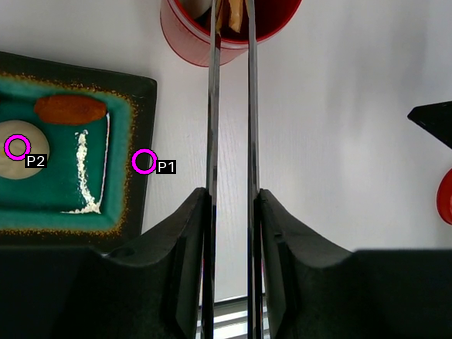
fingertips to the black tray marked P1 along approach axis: 132 millimetres
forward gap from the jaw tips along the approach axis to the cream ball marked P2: 109 millimetres
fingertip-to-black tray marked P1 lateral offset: 104 millimetres to the left
